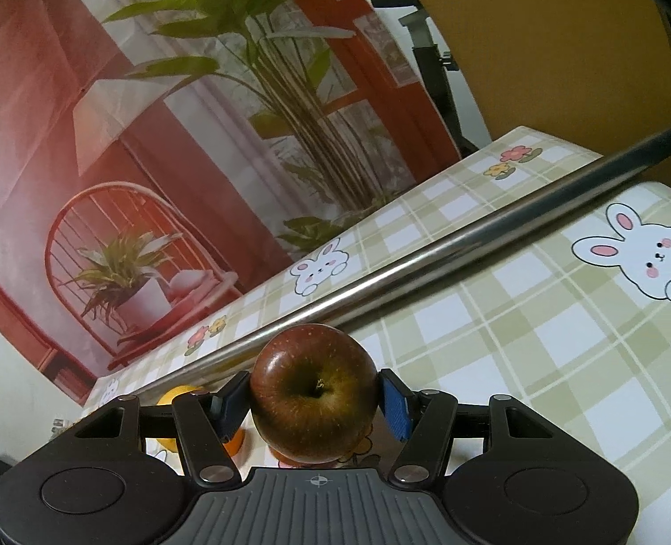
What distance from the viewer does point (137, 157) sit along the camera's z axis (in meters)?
0.495

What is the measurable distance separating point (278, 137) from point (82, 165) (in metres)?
0.385

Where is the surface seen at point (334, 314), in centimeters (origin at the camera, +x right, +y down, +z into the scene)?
(-0.1, 3.2, 25.5)

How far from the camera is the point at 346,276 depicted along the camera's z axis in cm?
32.6

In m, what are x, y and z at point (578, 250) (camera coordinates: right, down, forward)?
(0.167, -0.019, 0.182)

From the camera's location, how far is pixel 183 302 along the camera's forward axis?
2.146 feet

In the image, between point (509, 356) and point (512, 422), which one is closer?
point (512, 422)

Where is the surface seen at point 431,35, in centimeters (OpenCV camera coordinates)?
(23.5, -57.2, 62.0)

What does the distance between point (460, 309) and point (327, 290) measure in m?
0.148

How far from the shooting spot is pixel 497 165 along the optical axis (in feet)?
1.064

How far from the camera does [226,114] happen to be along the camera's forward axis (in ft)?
1.616

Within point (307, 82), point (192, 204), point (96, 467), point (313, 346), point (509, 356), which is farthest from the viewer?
point (192, 204)

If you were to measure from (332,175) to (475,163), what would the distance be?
27.9 cm

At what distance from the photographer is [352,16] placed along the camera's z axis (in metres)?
0.435

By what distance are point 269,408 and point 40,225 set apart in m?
0.737

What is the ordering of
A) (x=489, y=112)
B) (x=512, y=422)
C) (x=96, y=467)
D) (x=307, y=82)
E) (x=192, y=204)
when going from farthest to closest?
(x=192, y=204) > (x=307, y=82) > (x=489, y=112) > (x=512, y=422) > (x=96, y=467)

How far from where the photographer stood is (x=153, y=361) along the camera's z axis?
1.489 feet

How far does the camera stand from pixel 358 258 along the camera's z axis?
337 mm

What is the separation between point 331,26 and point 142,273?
595 mm

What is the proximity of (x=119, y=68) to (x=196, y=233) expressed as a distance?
363mm

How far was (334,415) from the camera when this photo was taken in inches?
4.44

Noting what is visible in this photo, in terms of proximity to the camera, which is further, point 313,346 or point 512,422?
point 313,346

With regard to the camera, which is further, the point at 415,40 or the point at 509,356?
the point at 415,40
